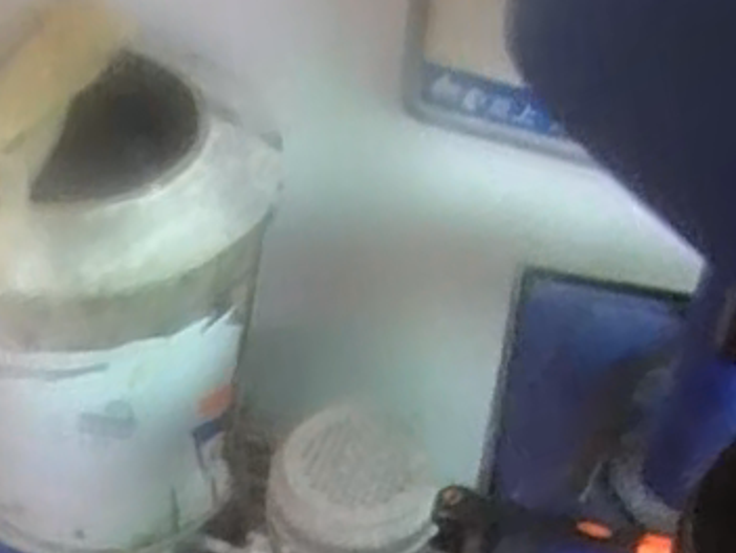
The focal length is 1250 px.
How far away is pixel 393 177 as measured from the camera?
1369 millimetres

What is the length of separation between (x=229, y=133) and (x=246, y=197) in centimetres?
9.6

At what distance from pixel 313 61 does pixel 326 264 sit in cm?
26.2

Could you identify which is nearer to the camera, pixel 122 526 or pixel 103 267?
pixel 103 267

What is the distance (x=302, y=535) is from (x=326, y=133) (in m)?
0.421

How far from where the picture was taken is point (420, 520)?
1249mm

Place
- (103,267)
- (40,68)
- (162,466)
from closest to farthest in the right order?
(103,267) < (40,68) < (162,466)

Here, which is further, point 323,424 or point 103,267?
point 323,424

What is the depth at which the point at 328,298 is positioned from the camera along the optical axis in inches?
58.94

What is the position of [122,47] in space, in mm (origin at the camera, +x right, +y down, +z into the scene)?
(-213, -199, 1096)

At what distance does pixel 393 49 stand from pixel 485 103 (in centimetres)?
21.7

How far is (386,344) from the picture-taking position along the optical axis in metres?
1.534

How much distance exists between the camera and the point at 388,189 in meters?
1.383

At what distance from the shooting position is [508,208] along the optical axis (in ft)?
4.624

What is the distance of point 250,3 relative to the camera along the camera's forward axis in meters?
1.357

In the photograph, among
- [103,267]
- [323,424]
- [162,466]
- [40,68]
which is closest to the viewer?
[103,267]

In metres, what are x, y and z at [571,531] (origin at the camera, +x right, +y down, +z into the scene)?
(0.141, 0.177, 0.862)

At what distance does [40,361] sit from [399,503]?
1.331 feet

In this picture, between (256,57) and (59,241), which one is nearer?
(59,241)

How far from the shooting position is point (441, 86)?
46.75 inches

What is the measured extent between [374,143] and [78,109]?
0.340 m

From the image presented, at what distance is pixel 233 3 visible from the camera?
1369mm

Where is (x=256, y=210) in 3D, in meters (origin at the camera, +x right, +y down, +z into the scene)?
(-0.089, -0.053, 1.009)
